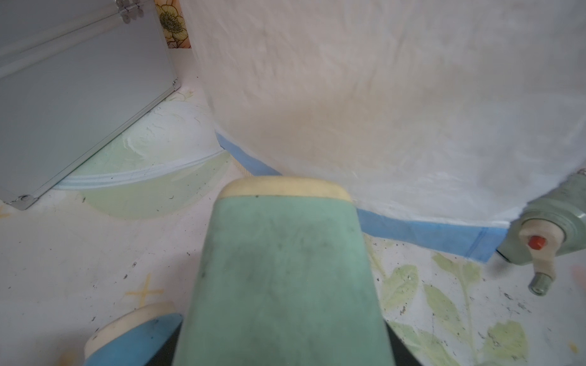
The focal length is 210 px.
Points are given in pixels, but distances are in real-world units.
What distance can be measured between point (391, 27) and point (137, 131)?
34.2 centimetres

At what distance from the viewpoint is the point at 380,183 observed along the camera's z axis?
118 mm

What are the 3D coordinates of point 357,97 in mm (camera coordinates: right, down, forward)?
(27, -33, 89)

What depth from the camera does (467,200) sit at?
0.363 ft

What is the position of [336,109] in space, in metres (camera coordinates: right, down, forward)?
(0.020, -0.031, 0.097)

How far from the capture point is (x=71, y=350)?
0.170 metres

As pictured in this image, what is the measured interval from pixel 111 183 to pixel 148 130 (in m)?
0.088

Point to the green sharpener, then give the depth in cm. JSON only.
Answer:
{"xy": [283, 272], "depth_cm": 6.3}

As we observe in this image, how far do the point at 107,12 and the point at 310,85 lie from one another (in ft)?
0.918

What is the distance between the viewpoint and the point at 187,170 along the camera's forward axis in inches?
10.76

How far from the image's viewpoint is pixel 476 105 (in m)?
0.080

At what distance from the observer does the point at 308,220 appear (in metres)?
0.072

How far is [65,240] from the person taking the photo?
0.211m

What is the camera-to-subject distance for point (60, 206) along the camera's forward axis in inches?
8.99

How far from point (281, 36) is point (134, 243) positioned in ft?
0.783

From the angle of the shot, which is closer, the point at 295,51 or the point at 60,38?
the point at 295,51

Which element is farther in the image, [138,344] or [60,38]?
[60,38]

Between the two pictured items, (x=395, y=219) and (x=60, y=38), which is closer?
(x=395, y=219)
